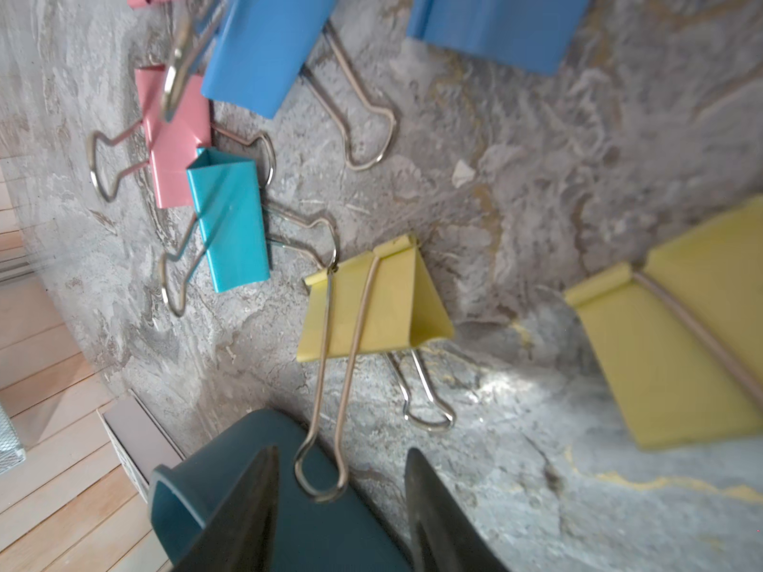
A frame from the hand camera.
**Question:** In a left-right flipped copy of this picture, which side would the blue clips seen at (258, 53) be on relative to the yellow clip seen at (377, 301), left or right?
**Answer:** Right.

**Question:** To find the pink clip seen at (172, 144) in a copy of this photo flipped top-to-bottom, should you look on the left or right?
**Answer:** Left.

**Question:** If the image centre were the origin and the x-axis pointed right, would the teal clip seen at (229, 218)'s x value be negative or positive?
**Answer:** Negative.

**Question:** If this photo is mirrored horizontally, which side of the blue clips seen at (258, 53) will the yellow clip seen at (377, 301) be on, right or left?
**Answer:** Left.

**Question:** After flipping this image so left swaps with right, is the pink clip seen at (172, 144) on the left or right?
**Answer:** Right.

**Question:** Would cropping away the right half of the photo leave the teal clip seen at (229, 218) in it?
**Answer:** Yes.

